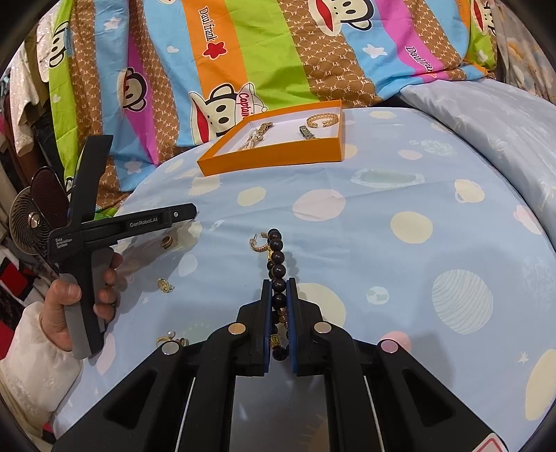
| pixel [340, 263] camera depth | 14.5 centimeters |
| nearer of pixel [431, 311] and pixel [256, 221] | Pixel [431, 311] |
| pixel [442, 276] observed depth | 11.1 centimeters |
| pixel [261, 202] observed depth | 22.2 centimeters |
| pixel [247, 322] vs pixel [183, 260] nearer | Pixel [247, 322] |
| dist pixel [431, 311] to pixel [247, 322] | 10.6 centimeters |
